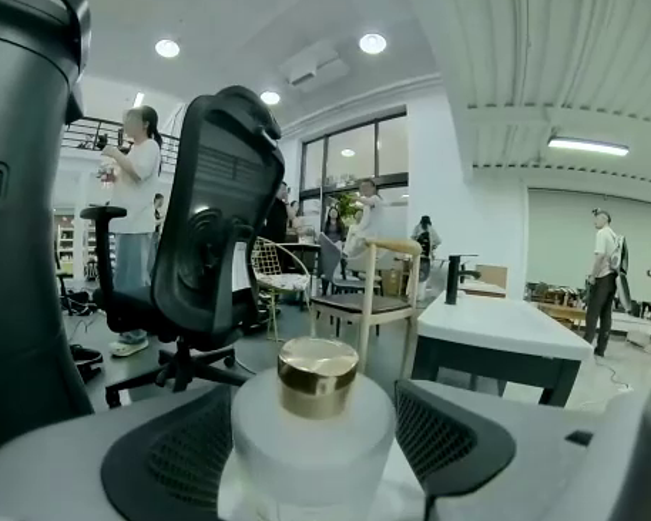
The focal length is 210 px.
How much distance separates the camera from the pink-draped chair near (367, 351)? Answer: not in frame
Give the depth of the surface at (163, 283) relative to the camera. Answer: ~0.46 m
